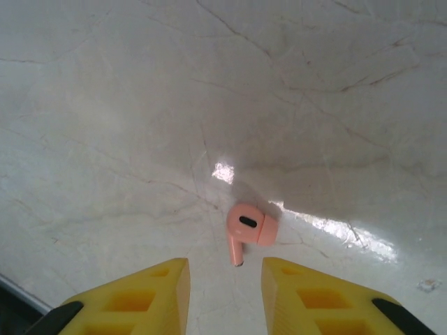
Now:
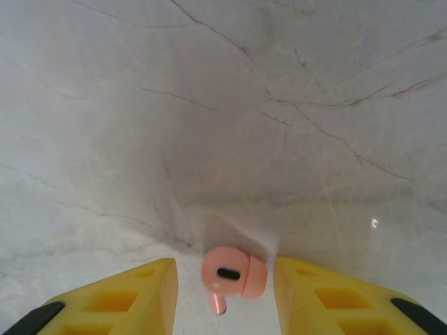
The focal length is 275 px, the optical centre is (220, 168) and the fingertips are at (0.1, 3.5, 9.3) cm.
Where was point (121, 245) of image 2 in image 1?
[160, 208]
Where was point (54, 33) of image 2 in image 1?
[133, 40]
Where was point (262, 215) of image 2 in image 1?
[276, 178]
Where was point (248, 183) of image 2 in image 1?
[266, 152]
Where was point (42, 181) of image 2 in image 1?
[104, 153]
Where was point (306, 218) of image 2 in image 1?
[310, 180]
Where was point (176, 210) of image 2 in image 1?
[208, 176]
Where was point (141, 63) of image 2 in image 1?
[193, 62]
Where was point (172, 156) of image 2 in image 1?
[209, 131]
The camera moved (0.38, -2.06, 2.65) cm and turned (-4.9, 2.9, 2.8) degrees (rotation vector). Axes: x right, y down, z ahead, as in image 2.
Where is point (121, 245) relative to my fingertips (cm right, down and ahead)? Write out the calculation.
In image 1: (160, 208)
Lens distortion: small
Without the rotation = (160, 208) rotated by (4.9, -2.9, -2.8) degrees = (147, 188)
Shift in y = 188 − 245 = -57 px
Pixels from centre = 188 − 168 = 20 px
Depth = (focal length × move down − pixels from centre × move ahead) ÷ shift = (275 × (-2.06) − 20 × 2.65) ÷ (-57) = (-566.5 − 53) ÷ (-57) = -619.5 ÷ (-57) = 10.9 cm
Right of the camera = (x − centre x) × depth ÷ focal length = (121 − 220) × 10.9 ÷ 275 = -3.9 cm
Down from the camera = (y − centre y) × depth ÷ focal length = (245 − 168) × 10.9 ÷ 275 = 3.1 cm
Offset = (right, down, depth) − fingertips = (-3.9, 3.1, 10.9) − (0.1, 3.5, 9.3) = (-4.0, -0.4, 1.6) cm
Would closing now pinch that exact spot? no
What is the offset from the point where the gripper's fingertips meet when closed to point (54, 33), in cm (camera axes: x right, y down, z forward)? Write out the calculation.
In image 1: (133, 40)
Lens distortion: small
Without the rotation = (133, 40) rotated by (4.9, -2.9, -2.8) degrees = (106, 13)
Shift in x = 106 − 54 = 52 px
Pixels from centre = 106 − 220 = -114 px
Depth = (focal length × move right − pixels from centre × move ahead) ÷ shift = (275 × 0.38 − (-114) × 2.65) ÷ 52 = (104.5 − (-302.1)) ÷ 52 = 406.6 ÷ 52 = 7.8 cm
Right of the camera = (x − centre x) × depth ÷ focal length = (54 − 220) × 7.8 ÷ 275 = -4.7 cm
Down from the camera = (y − centre y) × depth ÷ focal length = (33 − 168) × 7.8 ÷ 275 = -3.8 cm
Offset = (right, down, depth) − fingertips = (-4.7, -3.8, 7.8) − (0.1, 3.5, 9.3) = (-4.8, -7.3, -1.5) cm
Would closing now pinch that exact spot? no
